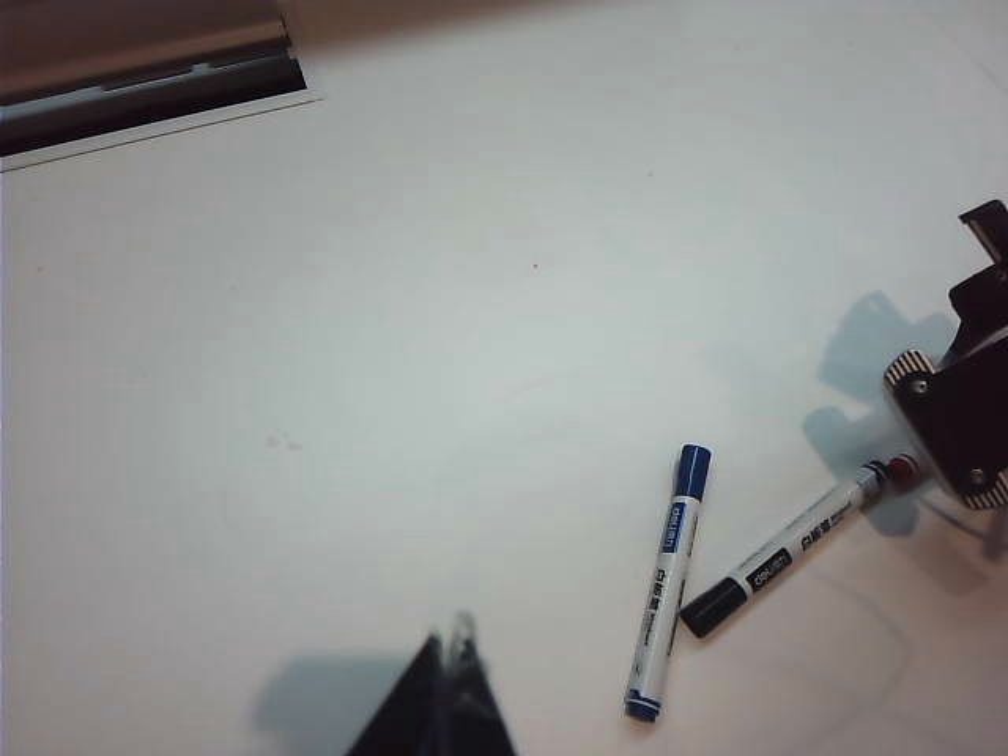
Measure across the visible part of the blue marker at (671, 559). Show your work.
Physical size ≈ 14.3 cm
Edge pixels: (639, 718), (694, 446)
Size in the image = sqrt((694 - 639)^2 + (718 - 446)^2) = 278 px
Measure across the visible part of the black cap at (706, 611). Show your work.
Physical size ≈ 3.4 cm
Edge pixels: (688, 627), (738, 584)
Size in the image = sqrt((738 - 688)^2 + (627 - 584)^2) = 66 px
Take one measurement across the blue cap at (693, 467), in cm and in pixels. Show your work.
Physical size ≈ 2.9 cm
Edge pixels: (687, 496), (698, 446)
Size in the image = sqrt((698 - 687)^2 + (496 - 446)^2) = 51 px
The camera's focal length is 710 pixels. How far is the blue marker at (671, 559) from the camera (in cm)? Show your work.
Depth = focal length * physical size / size in the image = 710 * 14.3 / 278 = 36.5 cm
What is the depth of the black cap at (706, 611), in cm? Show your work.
Depth = focal length * physical size / size in the image = 710 * 3.4 / 66 = 36.6 cm
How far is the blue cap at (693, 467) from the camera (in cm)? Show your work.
Depth = focal length * physical size / size in the image = 710 * 2.9 / 51 = 40.4 cm
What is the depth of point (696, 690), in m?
0.351
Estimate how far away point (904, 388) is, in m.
0.320
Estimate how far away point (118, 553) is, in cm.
37.5
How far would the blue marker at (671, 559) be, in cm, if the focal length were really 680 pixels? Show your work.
Depth = focal length * physical size / size in the image = 680 * 14.3 / 278 = 35.0 cm
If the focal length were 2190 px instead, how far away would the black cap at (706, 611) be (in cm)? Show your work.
Depth = focal length * physical size / size in the image = 2190 * 3.4 / 66 = 112.8 cm
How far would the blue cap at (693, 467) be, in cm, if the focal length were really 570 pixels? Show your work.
Depth = focal length * physical size / size in the image = 570 * 2.9 / 51 = 32.4 cm
